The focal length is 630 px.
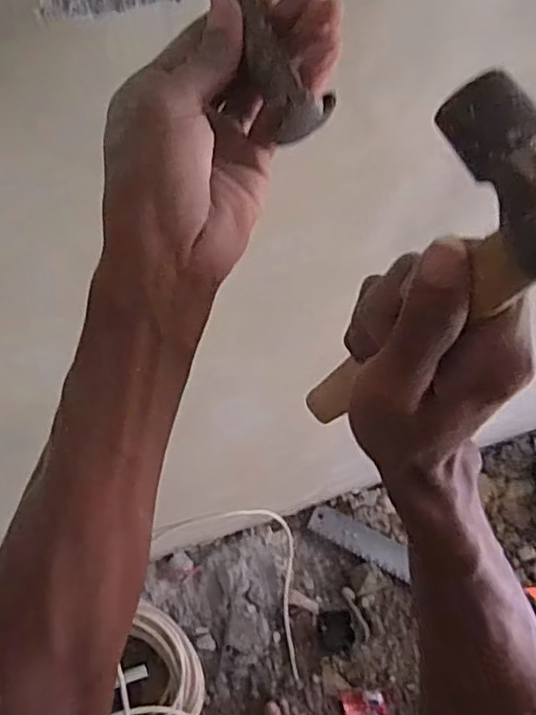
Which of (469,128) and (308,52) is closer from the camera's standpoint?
(469,128)

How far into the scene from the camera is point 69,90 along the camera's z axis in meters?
0.32

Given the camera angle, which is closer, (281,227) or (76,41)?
(76,41)

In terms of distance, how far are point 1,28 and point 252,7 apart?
0.13m

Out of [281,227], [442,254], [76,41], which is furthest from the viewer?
[281,227]

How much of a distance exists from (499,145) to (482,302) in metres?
0.07

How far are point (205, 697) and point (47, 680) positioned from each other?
44.90 inches

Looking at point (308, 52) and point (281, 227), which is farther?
point (281, 227)

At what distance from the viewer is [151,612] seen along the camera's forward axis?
1266 millimetres

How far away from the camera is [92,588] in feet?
0.96

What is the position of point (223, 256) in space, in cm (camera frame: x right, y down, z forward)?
(-1.9, -4.3, 26.1)

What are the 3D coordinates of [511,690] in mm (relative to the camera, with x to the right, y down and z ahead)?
(119, 164, 349)

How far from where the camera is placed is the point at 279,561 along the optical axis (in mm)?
1424

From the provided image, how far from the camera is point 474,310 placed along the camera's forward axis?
0.25 meters

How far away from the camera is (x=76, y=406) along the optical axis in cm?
27.5

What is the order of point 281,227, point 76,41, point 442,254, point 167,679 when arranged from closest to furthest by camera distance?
point 442,254
point 76,41
point 281,227
point 167,679

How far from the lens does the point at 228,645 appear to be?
1.35 metres

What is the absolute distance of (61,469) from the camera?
0.914 feet

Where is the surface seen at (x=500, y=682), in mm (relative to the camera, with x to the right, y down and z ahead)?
(114, 161, 350)

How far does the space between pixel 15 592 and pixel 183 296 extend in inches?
5.96

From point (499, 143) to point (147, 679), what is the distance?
1.28 metres

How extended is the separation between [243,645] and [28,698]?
115.1cm

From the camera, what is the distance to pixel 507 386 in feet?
0.86
